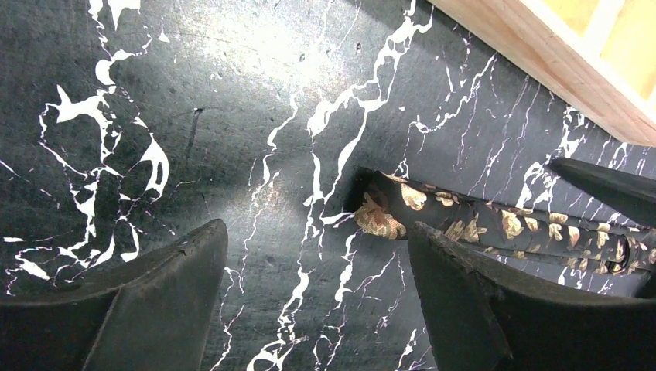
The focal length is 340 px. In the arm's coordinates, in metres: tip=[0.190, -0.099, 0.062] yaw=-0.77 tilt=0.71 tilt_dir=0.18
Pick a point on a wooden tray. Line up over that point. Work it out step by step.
Wooden tray: pixel (579, 42)
Going straight down, the gripper lands at: (278, 194)
Offset right in the image ≈ 0.163 m
Offset up in the image ≈ 0.084 m
Image right, in the arm's axes = (cos(yaw), sin(yaw)) = (cos(-0.77), sin(-0.77)) = (0.718, -0.696)
Image up, in the arm's axes = (-sin(yaw), cos(yaw)) = (0.696, 0.718)
Move = offset right × image right + offset up × image up = 0.163 × (0.718, -0.696) + 0.084 × (0.696, 0.718) = (0.175, -0.053) m
Target = tip + move = (0.190, -0.099) + (0.175, -0.053) = (0.365, -0.152) m
Distance to move = √(0.175² + (-0.053)²) = 0.183 m
Lined up before moving (within 0.02 m)? 0.183 ≥ 0.02, so no
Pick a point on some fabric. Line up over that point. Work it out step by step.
Fabric: pixel (541, 236)
Going straight down, the gripper lands at: (278, 194)
Offset right in the image ≈ 0.206 m
Offset up in the image ≈ -0.054 m
Image right, in the arm's axes = (cos(yaw), sin(yaw)) = (cos(-0.77), sin(-0.77)) = (0.718, -0.696)
Image up, in the arm's axes = (-sin(yaw), cos(yaw)) = (0.696, 0.718)
Move = offset right × image right + offset up × image up = 0.206 × (0.718, -0.696) + (-0.054) × (0.696, 0.718) = (0.110, -0.182) m
Target = tip + move = (0.190, -0.099) + (0.110, -0.182) = (0.300, -0.281) m
Distance to move = √(0.110² + (-0.182)²) = 0.213 m
Lined up before moving (within 0.02 m)? 0.213 ≥ 0.02, so no
